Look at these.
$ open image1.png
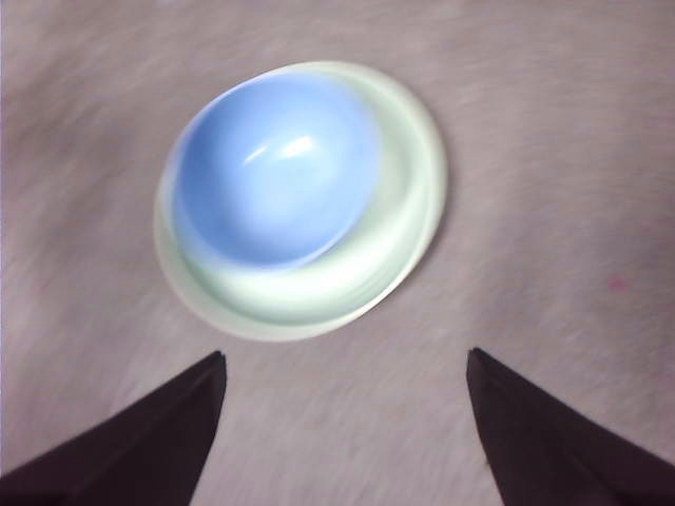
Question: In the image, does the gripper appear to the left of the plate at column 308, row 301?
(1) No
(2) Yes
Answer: 1

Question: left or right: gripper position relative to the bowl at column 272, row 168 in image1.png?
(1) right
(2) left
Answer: 1

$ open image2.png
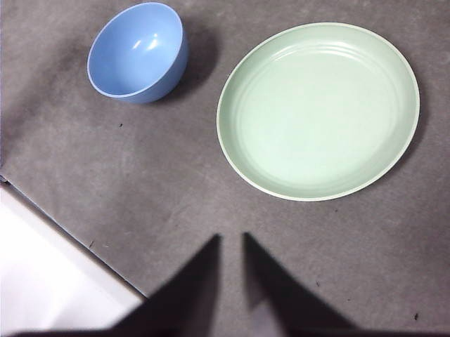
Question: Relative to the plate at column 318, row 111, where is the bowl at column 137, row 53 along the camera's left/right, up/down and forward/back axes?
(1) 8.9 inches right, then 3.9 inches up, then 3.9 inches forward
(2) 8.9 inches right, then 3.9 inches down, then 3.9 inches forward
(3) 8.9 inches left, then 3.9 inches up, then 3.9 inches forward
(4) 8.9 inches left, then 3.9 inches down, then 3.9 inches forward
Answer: 3

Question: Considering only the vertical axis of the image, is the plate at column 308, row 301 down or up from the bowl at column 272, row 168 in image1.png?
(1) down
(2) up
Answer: 1

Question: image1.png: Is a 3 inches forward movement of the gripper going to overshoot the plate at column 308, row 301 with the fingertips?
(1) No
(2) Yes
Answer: 1

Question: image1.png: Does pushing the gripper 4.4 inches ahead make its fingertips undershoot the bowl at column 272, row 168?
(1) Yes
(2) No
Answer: 1

